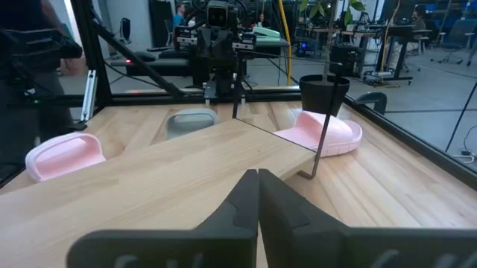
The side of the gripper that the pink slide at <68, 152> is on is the left.
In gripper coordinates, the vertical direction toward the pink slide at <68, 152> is down.
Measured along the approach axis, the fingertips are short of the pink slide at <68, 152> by 0.25 meters.
